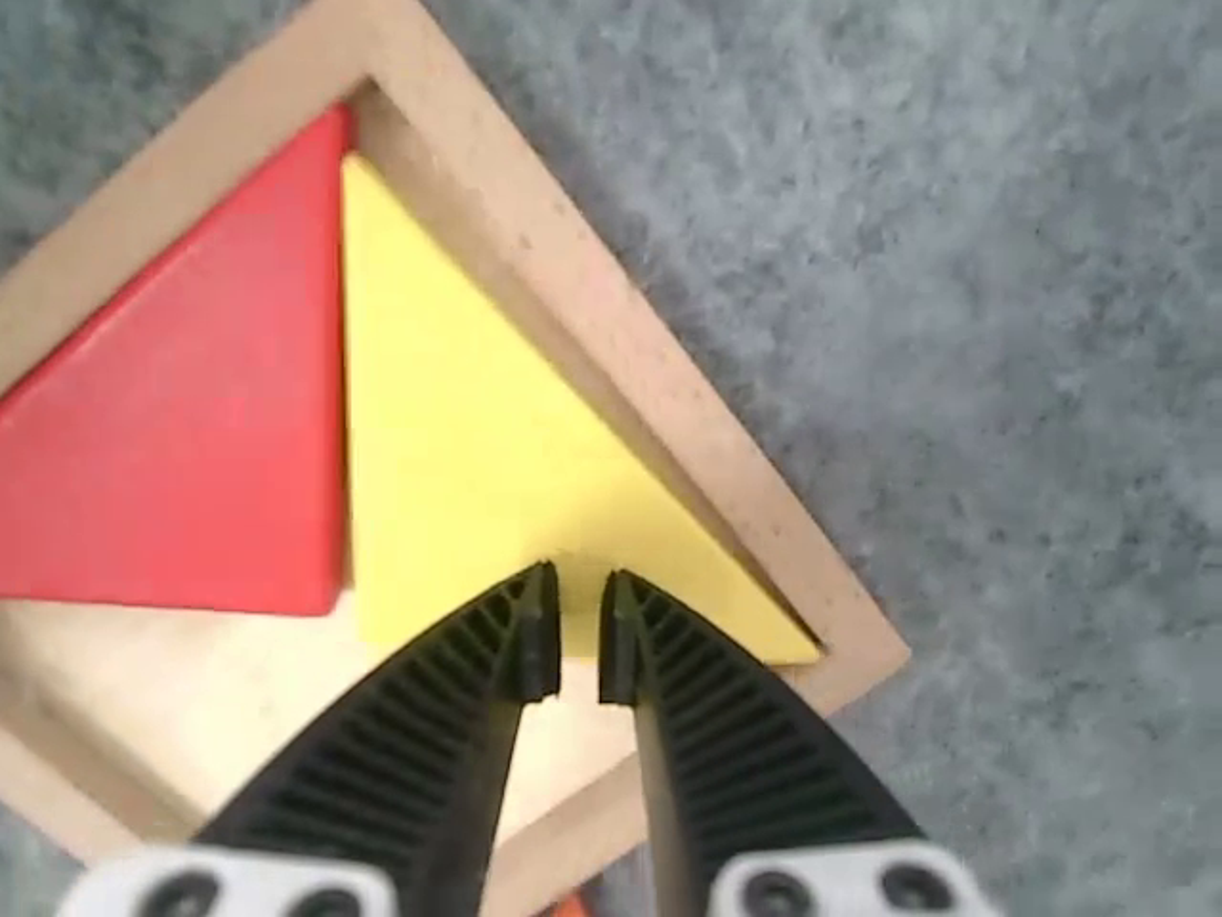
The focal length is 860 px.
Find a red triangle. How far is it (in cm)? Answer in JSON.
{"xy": [172, 440], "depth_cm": 11.8}
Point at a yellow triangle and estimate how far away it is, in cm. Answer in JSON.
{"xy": [478, 421], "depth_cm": 12.2}
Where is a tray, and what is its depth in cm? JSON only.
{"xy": [638, 363], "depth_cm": 11.9}
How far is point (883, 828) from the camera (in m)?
0.083
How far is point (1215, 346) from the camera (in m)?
0.131
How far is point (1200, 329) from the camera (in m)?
0.130
